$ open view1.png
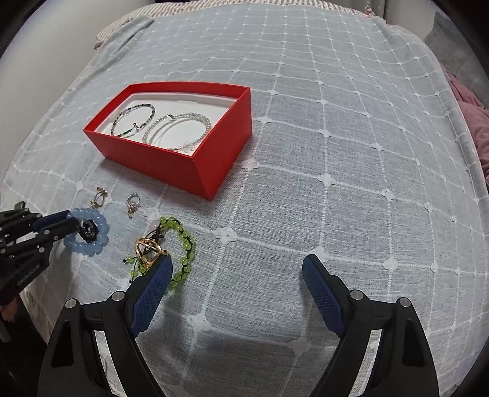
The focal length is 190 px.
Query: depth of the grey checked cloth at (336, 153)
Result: 0.171 meters.
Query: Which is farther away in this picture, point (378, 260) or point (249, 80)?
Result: Point (249, 80).
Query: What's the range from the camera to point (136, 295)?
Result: 0.069 meters.
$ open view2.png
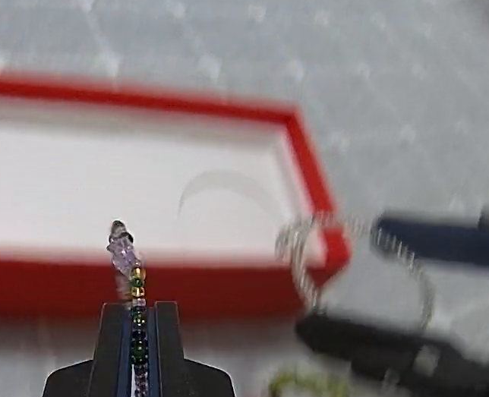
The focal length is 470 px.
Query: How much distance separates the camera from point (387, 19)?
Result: 0.523 meters.
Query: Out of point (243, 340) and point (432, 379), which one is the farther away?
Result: Point (243, 340).
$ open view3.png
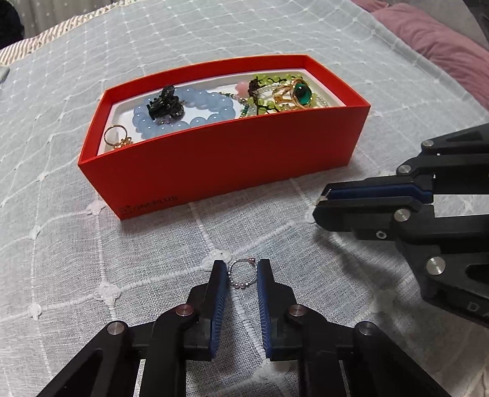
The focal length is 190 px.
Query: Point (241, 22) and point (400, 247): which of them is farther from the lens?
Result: Point (241, 22).
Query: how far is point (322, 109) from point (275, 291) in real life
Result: 0.097 meters.
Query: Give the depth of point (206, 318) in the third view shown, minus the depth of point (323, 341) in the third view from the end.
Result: -0.022 meters.
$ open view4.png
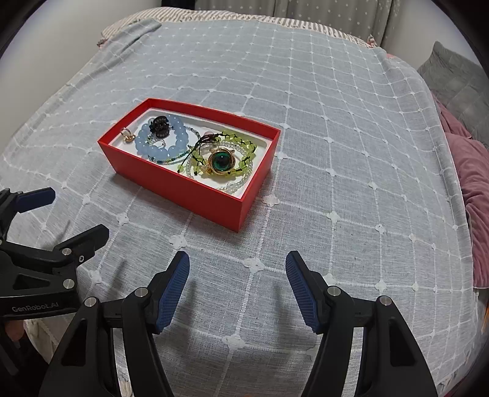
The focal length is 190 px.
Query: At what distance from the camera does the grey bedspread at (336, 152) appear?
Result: 0.241 meters.
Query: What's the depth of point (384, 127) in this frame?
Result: 0.304 meters.
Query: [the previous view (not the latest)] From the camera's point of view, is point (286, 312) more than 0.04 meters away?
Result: Yes.
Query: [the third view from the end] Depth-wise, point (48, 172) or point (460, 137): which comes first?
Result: Point (48, 172).
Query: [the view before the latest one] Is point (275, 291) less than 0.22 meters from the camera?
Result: Yes.
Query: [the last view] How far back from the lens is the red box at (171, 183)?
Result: 0.152 meters.
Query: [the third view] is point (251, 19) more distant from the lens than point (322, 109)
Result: Yes.
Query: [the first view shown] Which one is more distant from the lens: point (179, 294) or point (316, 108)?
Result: Point (316, 108).
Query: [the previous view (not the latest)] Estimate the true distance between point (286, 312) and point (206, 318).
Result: 0.030 meters.
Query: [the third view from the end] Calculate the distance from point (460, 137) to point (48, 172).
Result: 0.341 meters.
